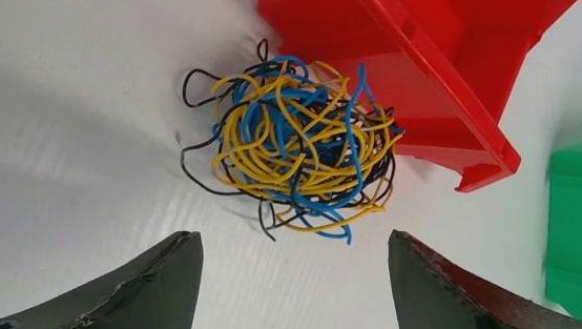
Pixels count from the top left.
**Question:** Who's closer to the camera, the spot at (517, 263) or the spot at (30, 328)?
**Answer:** spot at (30, 328)

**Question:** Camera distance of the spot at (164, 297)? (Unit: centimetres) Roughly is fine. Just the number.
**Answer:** 11

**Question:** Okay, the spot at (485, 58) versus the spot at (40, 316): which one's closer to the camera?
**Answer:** spot at (40, 316)

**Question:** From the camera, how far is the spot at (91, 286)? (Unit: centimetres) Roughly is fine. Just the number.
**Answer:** 10

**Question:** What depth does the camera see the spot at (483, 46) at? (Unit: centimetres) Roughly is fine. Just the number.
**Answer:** 30

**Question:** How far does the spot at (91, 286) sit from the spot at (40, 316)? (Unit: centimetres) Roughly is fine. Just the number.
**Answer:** 2

